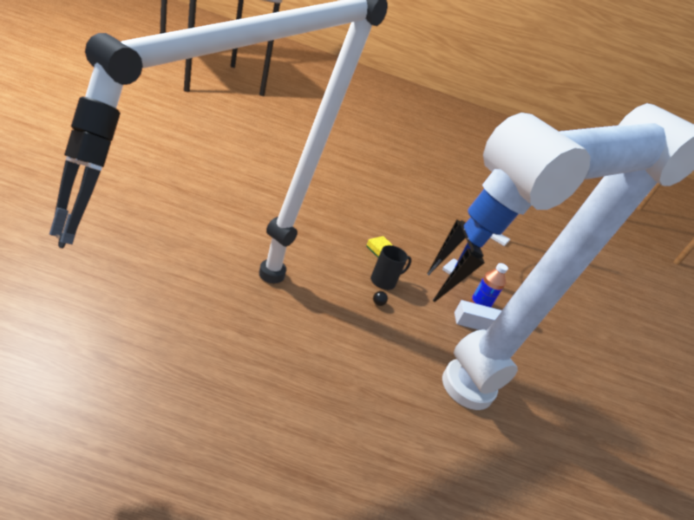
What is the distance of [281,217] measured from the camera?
1169 mm

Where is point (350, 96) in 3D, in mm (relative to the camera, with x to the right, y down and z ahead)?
(18, -960, 2737)

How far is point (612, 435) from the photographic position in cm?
116.7

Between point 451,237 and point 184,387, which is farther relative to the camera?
point 184,387

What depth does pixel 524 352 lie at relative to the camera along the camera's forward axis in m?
1.329

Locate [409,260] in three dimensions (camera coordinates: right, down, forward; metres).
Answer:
(0.188, 0.001, 1.394)

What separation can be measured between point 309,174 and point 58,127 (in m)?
1.042

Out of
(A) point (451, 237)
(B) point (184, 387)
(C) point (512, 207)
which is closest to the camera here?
(C) point (512, 207)

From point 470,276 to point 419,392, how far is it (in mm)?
582

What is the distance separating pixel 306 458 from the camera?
0.898m

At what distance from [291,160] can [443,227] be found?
659 mm

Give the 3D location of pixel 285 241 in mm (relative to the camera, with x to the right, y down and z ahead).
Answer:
(-155, -47, 1185)

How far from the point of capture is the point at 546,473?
1022mm

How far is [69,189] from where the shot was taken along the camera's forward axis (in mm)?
731

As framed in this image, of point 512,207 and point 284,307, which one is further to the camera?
point 284,307

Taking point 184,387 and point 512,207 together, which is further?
point 184,387

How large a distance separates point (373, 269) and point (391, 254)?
72mm

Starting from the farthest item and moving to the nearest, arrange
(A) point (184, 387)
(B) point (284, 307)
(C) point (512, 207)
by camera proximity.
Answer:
(B) point (284, 307) → (A) point (184, 387) → (C) point (512, 207)

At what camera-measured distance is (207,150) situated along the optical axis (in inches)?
69.07

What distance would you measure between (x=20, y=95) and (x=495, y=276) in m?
1.775

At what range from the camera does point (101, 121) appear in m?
0.684

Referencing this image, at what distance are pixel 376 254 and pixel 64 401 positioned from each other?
3.060ft

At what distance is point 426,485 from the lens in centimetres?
92.2
